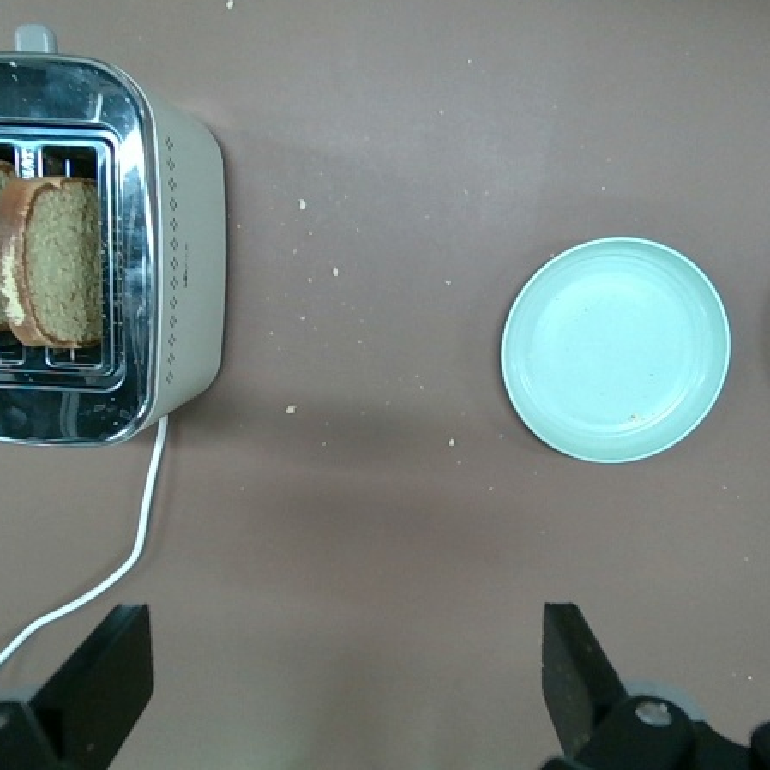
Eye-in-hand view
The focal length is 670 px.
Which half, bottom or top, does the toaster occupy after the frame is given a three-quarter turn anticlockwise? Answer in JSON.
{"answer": "top"}

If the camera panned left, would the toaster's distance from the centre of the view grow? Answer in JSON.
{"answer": "no"}

